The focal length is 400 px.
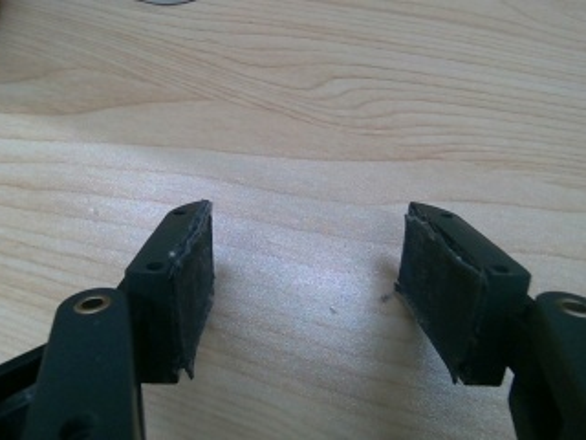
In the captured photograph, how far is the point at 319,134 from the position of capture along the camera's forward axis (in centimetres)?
13.4

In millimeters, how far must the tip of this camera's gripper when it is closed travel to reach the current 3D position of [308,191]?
18

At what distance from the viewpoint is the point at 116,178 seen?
4.81 inches

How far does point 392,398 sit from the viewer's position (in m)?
0.096

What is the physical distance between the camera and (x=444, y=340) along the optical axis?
79 mm

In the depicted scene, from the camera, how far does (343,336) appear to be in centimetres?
10.2

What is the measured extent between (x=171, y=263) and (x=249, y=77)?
0.329ft

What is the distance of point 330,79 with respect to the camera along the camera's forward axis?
0.484 feet

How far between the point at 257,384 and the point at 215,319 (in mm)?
19

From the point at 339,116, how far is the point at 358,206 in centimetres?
3.6

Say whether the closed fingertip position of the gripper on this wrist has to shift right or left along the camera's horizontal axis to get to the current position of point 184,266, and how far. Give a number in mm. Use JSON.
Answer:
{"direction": "left", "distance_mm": 23}

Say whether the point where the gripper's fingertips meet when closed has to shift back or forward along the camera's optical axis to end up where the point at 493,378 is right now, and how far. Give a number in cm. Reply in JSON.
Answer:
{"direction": "back", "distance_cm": 3.9}

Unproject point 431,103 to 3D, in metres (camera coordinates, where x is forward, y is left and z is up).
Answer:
(0.144, -0.049, 0.042)

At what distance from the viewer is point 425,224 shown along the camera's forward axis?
0.088m

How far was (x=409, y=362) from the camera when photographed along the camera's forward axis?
0.328 feet

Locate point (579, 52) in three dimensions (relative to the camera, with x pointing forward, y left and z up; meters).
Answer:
(0.162, -0.113, 0.066)

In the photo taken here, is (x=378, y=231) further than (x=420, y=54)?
No

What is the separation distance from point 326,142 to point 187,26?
0.264 ft

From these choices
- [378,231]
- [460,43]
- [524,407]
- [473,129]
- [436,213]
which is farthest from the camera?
[460,43]

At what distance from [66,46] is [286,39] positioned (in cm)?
8.6

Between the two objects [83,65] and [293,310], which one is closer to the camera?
[293,310]

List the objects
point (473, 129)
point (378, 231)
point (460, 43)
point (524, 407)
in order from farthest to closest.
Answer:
point (460, 43)
point (473, 129)
point (378, 231)
point (524, 407)

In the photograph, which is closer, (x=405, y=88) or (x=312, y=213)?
(x=312, y=213)

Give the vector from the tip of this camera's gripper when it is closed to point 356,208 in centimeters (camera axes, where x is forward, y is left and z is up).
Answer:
(0.8, -1.5, 1.0)

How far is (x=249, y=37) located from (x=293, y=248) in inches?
3.68

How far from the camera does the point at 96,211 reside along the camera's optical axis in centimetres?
11.6

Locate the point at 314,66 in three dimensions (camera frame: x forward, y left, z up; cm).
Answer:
(15.1, -0.8, 5.8)
